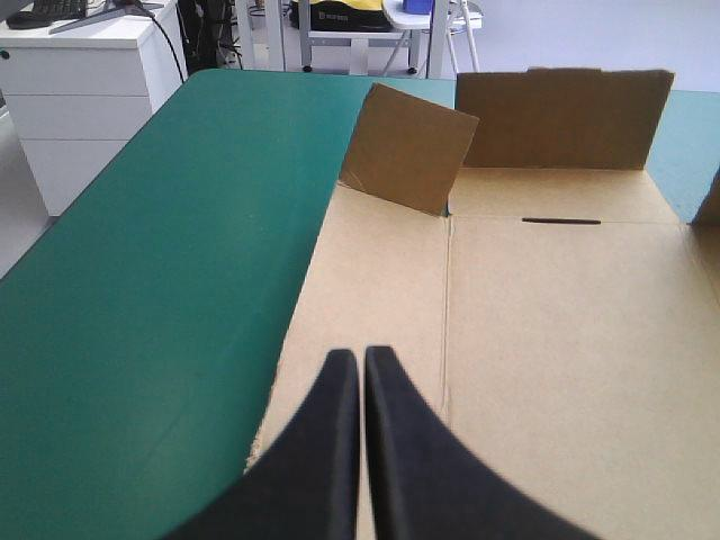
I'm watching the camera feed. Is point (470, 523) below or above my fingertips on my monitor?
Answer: below
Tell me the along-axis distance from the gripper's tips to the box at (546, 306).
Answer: roughly 24.6 cm
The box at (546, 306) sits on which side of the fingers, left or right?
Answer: right
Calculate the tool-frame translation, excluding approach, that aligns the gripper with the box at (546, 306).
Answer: right 13.3 cm; down 10.8 cm
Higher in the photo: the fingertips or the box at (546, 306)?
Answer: the box at (546, 306)
